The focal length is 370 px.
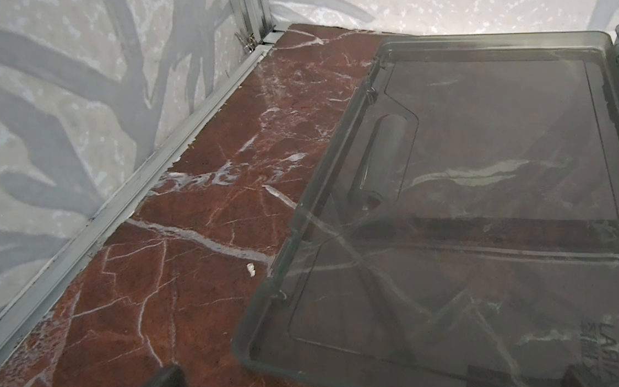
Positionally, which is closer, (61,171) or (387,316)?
(387,316)

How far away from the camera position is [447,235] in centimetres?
21.7

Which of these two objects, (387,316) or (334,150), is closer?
(387,316)

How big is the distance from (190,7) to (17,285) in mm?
270

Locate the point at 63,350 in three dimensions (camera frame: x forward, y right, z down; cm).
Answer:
(21.8, -12.2, 7.4)

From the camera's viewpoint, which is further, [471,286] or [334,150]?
[334,150]

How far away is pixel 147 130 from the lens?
1.251 feet

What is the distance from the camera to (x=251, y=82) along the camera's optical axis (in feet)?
1.194

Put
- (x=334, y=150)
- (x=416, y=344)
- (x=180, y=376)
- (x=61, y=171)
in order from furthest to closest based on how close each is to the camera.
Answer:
(x=61, y=171), (x=334, y=150), (x=416, y=344), (x=180, y=376)

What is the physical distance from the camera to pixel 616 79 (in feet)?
0.890

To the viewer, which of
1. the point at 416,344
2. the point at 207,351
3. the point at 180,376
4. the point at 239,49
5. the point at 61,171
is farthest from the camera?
the point at 239,49

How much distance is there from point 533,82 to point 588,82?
49mm

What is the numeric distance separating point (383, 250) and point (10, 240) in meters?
0.256

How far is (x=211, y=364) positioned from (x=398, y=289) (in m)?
0.100

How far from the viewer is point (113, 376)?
0.204m

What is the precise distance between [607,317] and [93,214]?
374mm

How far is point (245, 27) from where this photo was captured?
0.465 m

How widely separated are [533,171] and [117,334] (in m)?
0.268

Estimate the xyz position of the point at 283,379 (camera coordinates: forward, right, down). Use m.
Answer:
(0.185, -0.010, 0.082)

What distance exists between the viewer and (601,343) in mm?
162

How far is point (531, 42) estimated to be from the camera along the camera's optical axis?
340 mm

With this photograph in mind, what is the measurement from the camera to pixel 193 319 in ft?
0.706

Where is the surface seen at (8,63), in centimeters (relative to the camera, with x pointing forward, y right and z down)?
(28.0, -19.2, -8.1)
